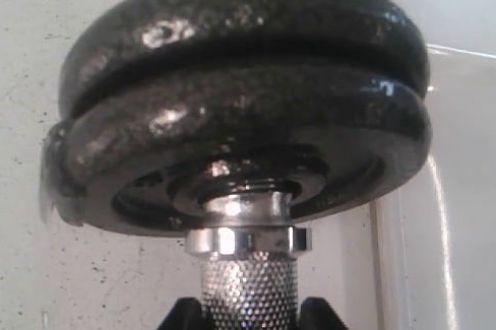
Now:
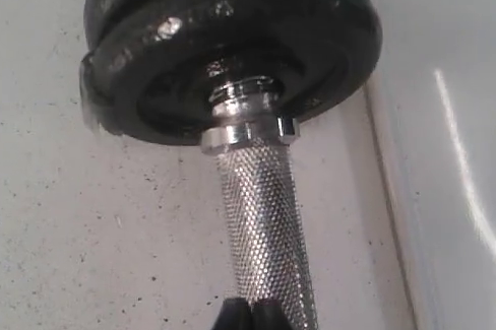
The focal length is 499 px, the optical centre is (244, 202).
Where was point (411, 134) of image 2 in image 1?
[415, 249]
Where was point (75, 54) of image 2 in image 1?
[34, 103]
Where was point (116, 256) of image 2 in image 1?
out of view
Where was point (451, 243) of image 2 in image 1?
out of view
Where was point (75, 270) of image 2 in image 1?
out of view
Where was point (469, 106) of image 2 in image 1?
[481, 224]
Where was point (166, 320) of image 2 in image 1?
out of view
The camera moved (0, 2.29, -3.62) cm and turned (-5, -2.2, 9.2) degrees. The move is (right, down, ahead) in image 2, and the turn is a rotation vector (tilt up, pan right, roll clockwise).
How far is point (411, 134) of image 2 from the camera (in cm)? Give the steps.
Match in image 1: (415, 249)
Lens distortion: small
With the camera's turn undone = (415, 249) rotated by (5, 2.2, -9.2) degrees = (438, 176)
Parallax in y = 176 - 134 = 42 px
Pixels from centre = 176 - 202 = -26 px
Depth = (focal length * move down - pixels from centre * move ahead) / parallax = (499 * 2.29 - (-26) * (-3.62)) / 42 = (1142.71 - 94.12) / 42 = 1048.59 / 42 = 25.0 cm
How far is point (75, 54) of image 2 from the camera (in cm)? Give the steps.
Match in image 1: (34, 103)
Lens distortion: small
With the camera's turn undone = (34, 103) rotated by (5, 2.2, -9.2) degrees = (36, 93)
Parallax in x = 36 - 75 = -39 px
Pixels from centre = 36 - 244 = -208 px
Depth = (focal length * move right - pixels from centre * move ahead) / parallax = (499 * 0 - (-208) * (-3.62)) / (-39) = (0 - 752.96) / (-39) = -752.96 / (-39) = 19.3 cm
